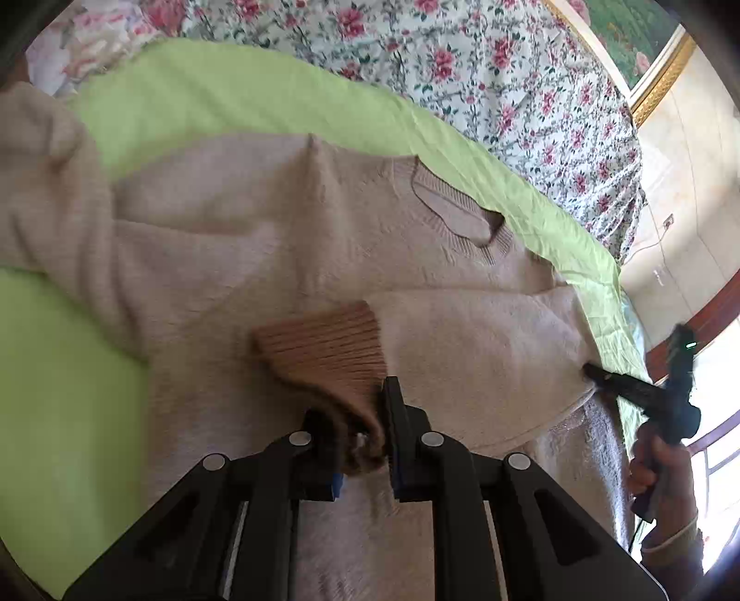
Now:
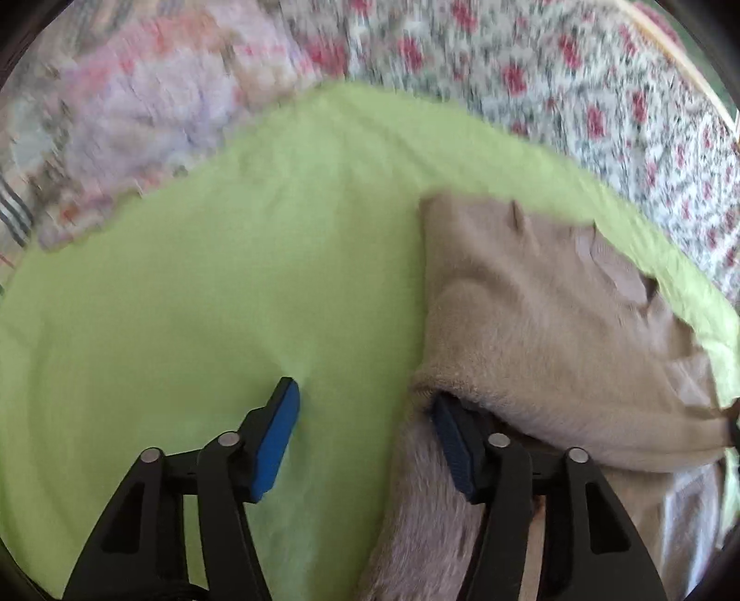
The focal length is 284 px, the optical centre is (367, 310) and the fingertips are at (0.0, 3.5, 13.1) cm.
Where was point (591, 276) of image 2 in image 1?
[409, 211]
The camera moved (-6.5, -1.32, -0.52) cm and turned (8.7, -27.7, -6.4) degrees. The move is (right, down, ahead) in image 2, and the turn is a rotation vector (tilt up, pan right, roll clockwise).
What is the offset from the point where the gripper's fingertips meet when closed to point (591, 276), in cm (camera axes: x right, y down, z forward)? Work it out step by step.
Same point in image 1: (409, 211)
Lens distortion: too large to triangulate
Estimated depth ≈ 20.3 cm
Right of the camera ≈ 20.9 cm
Down from the camera ≈ -3.2 cm
From the fingertips = (right, down, depth) - fingertips = (20.9, -3.2, 20.3) - (0.0, 3.5, 13.1) = (20.9, -6.7, 7.2) cm
Between the fingers? no
